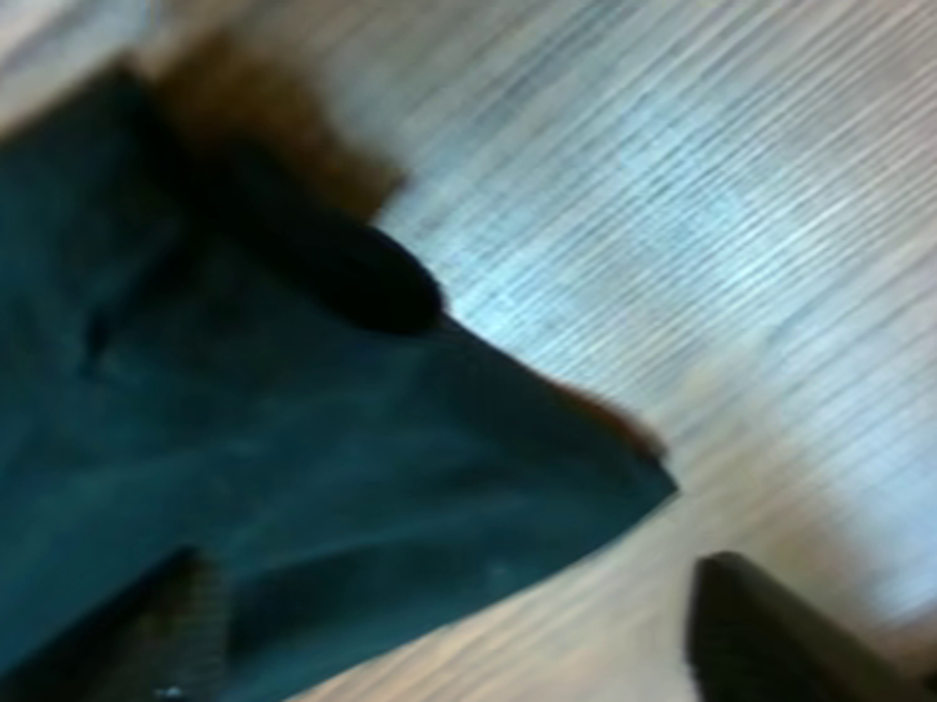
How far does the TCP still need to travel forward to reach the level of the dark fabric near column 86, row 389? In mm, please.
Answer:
74 millimeters more.
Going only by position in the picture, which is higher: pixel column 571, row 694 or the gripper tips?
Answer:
In the picture, the gripper tips appear higher than pixel column 571, row 694.
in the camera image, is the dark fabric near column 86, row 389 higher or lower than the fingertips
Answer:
In the camera image, the dark fabric near column 86, row 389 appears higher than the fingertips.
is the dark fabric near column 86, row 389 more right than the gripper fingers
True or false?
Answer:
false
